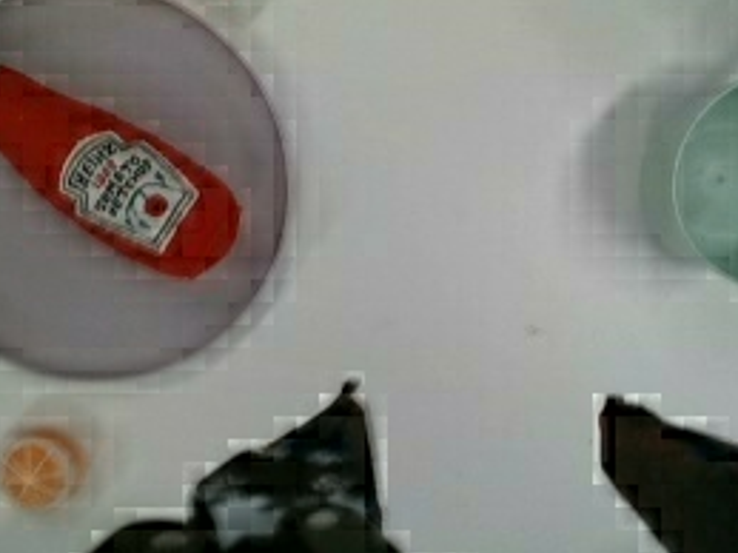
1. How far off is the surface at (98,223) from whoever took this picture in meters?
About 0.538 m.
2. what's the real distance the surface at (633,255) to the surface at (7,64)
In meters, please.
About 0.439 m.
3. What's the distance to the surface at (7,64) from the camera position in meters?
About 0.571 m.
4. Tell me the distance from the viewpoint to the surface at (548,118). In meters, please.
About 0.604 m.
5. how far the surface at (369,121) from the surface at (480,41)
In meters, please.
About 0.093 m.
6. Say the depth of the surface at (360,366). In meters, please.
About 0.598 m.
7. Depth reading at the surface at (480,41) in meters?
About 0.600 m.
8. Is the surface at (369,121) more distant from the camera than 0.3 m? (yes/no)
Yes.
